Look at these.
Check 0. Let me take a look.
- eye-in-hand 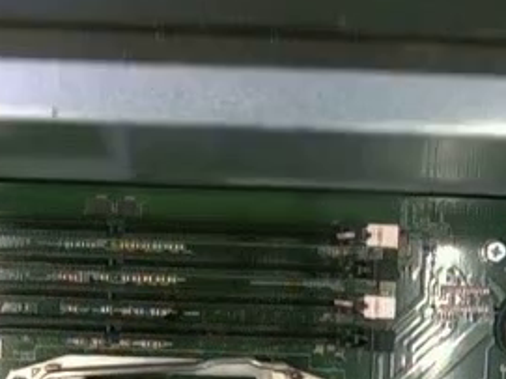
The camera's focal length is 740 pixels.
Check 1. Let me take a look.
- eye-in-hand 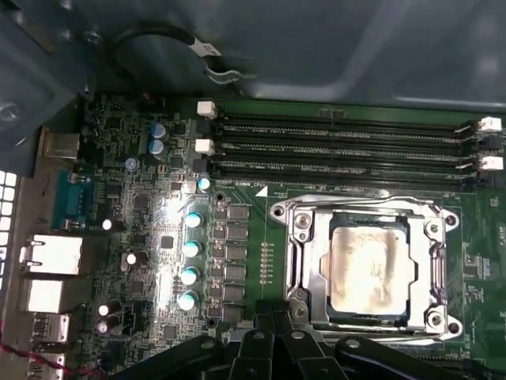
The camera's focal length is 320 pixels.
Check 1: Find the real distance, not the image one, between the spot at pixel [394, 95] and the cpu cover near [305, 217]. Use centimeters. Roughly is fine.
8 cm

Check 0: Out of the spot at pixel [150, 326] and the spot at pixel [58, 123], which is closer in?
the spot at pixel [58, 123]

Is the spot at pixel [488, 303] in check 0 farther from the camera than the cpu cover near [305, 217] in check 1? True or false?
true

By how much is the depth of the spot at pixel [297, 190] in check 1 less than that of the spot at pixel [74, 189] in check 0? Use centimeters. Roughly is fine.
5 cm

